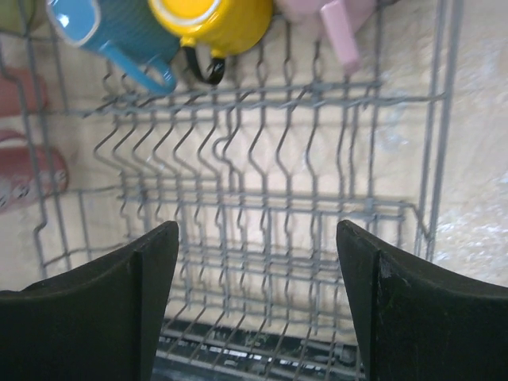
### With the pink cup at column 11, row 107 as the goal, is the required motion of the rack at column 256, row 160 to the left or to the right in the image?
Left.

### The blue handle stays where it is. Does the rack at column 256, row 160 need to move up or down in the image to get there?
Up.

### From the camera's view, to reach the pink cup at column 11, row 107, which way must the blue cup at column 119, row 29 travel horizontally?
Left.

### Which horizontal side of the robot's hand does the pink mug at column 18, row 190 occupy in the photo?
Left.

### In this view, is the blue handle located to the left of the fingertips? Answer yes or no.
Yes.

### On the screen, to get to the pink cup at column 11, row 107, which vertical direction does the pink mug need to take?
Up.

